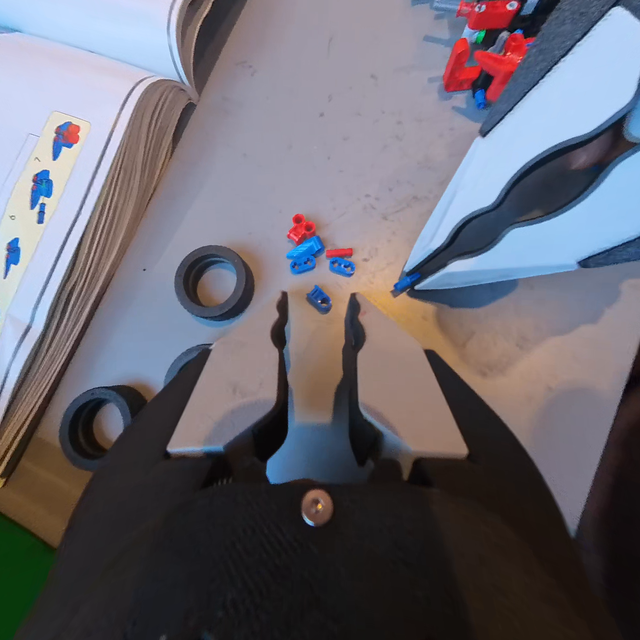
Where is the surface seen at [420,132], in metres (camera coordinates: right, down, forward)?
(0.063, -0.117, 0.168)

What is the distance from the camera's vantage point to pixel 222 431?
6.7 centimetres

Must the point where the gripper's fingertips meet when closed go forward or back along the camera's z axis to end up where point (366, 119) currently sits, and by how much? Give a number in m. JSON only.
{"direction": "forward", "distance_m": 0.020}

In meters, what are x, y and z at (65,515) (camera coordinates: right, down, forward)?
(-0.141, 0.108, 0.149)

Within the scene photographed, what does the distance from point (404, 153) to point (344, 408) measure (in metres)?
0.158

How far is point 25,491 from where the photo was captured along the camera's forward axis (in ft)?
0.501

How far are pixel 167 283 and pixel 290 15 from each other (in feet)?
0.684

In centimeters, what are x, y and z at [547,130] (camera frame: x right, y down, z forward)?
(7.8, -6.5, 9.2)

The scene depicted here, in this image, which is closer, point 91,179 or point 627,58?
point 627,58

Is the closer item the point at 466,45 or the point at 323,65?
the point at 466,45

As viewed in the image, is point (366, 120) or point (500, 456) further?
point (366, 120)

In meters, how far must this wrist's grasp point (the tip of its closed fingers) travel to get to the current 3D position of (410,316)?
0.053

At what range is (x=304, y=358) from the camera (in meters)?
0.152

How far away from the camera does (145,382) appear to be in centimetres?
15.8

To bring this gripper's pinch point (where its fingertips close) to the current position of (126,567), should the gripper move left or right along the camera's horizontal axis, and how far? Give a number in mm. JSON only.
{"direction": "left", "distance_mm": 31}

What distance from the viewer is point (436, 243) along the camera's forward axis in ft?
0.411

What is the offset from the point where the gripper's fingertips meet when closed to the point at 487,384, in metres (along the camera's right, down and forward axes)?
(0.089, 0.049, -0.011)

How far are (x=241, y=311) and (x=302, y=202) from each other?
0.077 metres

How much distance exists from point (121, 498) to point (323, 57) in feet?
0.831

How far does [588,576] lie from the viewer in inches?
5.26

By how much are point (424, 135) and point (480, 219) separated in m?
0.065

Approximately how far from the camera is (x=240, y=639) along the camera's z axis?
37 mm

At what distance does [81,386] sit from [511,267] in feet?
0.771

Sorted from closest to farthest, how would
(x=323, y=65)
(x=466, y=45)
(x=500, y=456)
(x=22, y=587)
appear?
(x=500, y=456), (x=22, y=587), (x=466, y=45), (x=323, y=65)

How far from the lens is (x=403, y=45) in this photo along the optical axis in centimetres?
17.9

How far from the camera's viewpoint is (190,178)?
17.7 cm

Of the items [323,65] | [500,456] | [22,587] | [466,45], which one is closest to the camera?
[500,456]
